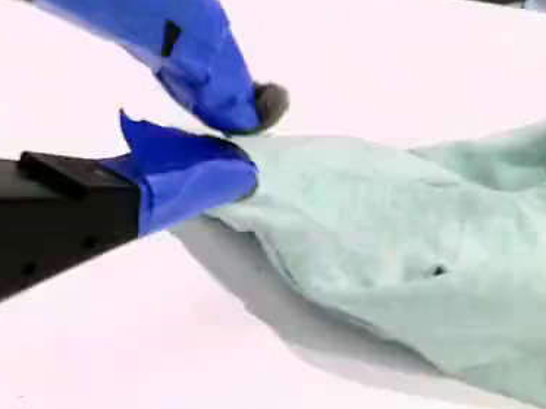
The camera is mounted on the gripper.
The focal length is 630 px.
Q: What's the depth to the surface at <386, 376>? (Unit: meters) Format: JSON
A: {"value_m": 0.157}
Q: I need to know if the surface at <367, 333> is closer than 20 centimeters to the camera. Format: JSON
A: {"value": true}
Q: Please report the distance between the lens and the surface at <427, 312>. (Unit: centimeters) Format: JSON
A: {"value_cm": 15.0}
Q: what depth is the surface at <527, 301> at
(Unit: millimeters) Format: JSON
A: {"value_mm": 142}
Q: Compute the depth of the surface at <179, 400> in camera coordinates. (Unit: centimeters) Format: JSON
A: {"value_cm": 15.2}
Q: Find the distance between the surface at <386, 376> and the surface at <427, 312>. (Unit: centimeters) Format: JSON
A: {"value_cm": 2.1}
